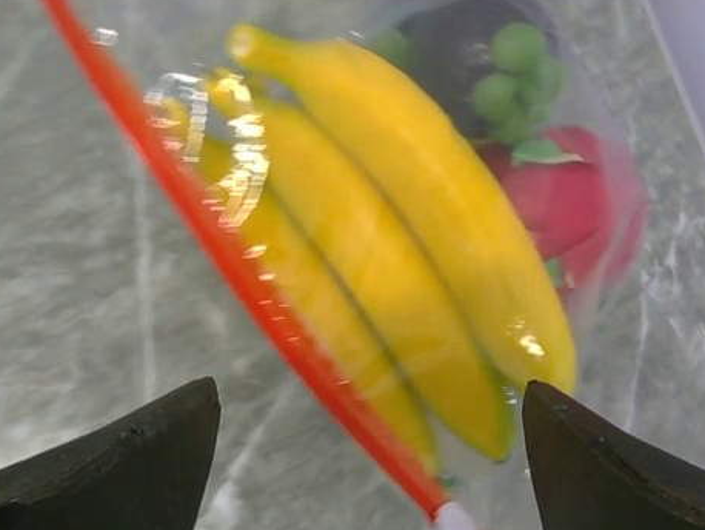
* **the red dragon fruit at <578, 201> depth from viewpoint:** 26.6 cm
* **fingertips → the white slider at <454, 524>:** 7.1 cm
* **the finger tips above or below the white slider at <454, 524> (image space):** above
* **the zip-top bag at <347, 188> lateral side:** left
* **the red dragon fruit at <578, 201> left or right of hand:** right
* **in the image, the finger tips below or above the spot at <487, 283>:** below
